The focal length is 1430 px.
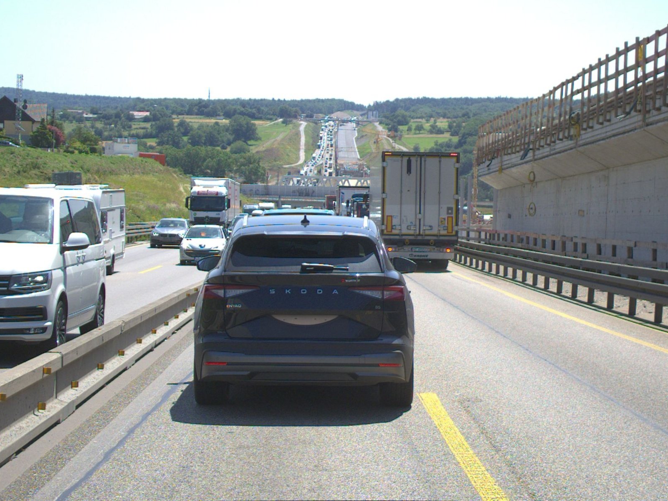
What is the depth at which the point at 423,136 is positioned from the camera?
47420mm

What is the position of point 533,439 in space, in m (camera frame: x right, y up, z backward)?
(1.45, -1.36, -10.40)

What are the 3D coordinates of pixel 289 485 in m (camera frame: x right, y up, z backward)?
(-0.27, -1.38, -8.46)

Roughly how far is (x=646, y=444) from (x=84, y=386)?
449cm

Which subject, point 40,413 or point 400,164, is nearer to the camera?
point 40,413

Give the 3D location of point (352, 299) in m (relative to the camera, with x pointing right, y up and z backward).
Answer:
(0.14, -0.37, -10.83)

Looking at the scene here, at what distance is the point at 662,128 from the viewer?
36709mm

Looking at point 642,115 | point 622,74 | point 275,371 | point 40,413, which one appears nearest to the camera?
point 40,413

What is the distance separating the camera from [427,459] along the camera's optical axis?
949 cm

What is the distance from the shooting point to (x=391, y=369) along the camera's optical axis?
426 inches

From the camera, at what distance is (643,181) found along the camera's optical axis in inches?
1717

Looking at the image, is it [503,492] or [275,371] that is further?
[275,371]

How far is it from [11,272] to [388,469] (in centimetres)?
798

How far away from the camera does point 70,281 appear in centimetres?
1628

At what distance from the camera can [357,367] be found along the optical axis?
10.8m

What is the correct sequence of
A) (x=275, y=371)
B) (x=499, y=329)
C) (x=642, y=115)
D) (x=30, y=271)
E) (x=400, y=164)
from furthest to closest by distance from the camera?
(x=400, y=164)
(x=642, y=115)
(x=499, y=329)
(x=30, y=271)
(x=275, y=371)

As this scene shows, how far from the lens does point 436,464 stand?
9.20 metres

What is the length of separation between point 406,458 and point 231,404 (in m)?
2.41

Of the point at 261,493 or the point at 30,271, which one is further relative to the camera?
the point at 30,271

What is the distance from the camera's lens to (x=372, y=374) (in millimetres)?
10804

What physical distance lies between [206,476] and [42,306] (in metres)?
7.69

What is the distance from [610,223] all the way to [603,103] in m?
6.02

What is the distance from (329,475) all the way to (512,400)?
4357 mm
